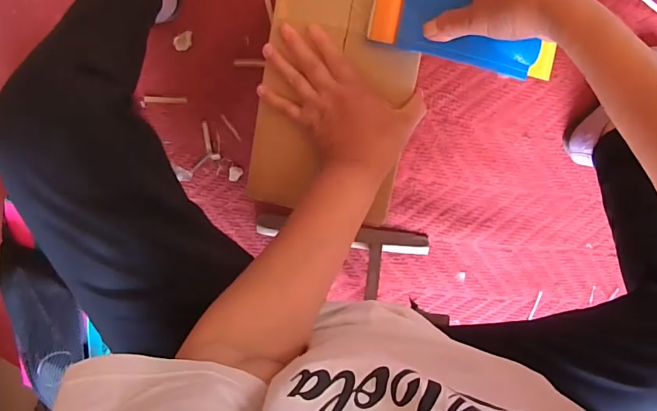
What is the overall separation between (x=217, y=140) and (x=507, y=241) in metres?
0.500

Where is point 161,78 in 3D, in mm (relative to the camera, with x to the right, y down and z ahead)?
(-267, -199, 706)

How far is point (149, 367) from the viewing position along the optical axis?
0.248 metres

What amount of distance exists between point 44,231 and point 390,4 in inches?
13.46

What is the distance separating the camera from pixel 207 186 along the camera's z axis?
757 mm

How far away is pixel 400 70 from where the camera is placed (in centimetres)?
43.2

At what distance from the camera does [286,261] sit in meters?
0.347

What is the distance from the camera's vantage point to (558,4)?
0.259 m

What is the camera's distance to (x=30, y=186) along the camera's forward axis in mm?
303

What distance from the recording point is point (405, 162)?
2.344 feet

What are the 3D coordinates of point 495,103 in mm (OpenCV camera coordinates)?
(254, -151, 678)

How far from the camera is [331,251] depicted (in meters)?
0.371

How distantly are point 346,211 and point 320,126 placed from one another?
9.2 cm

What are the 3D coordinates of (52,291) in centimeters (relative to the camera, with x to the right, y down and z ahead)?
(-33.1, 11.2, 49.9)

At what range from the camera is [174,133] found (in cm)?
73.9

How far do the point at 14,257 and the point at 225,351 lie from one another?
37.7cm
